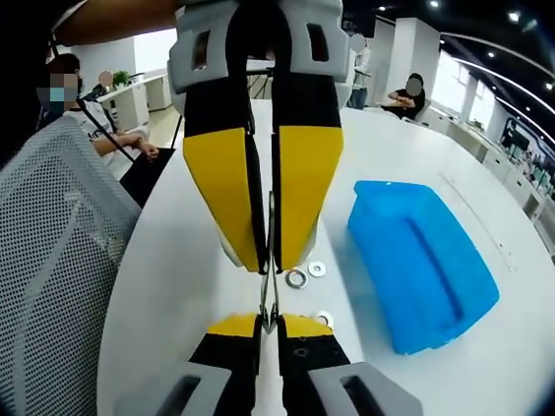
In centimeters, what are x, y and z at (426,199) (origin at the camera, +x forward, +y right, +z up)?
(21.2, 18.7, 1.4)

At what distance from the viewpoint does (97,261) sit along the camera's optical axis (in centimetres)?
15.9

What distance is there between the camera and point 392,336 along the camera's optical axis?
0.127 metres

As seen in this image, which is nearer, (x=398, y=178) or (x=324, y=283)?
(x=324, y=283)

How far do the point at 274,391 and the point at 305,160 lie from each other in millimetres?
142

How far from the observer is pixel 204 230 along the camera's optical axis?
204mm

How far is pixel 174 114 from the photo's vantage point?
118.98 inches

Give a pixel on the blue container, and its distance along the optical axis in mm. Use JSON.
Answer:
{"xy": [418, 266], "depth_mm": 183}

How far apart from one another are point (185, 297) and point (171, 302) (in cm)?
1.3

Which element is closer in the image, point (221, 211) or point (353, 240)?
point (221, 211)

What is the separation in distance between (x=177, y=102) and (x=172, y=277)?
0.148 meters

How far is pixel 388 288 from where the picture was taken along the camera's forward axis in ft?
0.468

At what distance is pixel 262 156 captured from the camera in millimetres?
330

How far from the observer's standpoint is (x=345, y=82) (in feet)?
0.214

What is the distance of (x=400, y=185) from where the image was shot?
206 mm

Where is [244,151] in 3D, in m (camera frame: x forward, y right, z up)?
(0.061, -0.010, 0.017)

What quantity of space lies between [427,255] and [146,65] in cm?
526.6

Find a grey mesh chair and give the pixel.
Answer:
[35, 266]

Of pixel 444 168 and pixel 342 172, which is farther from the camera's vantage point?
pixel 444 168
